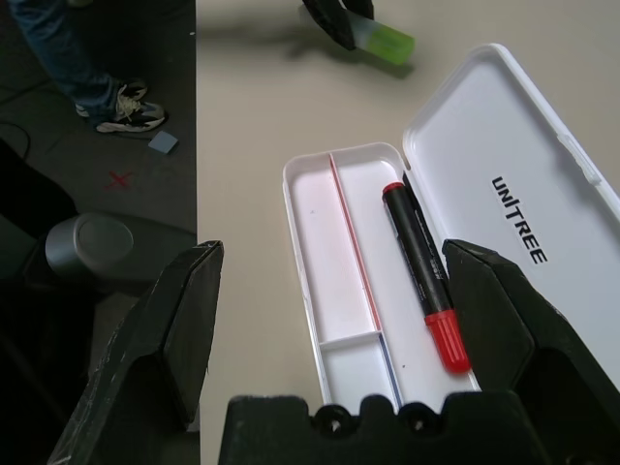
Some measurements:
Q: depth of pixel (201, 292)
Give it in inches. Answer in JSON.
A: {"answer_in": 4.1}
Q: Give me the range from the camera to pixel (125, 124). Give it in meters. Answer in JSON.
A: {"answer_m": 1.270}
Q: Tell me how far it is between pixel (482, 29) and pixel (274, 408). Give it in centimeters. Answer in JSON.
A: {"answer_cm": 39.1}
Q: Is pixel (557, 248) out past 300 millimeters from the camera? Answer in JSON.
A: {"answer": false}
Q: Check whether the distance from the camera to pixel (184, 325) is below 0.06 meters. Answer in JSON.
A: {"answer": false}
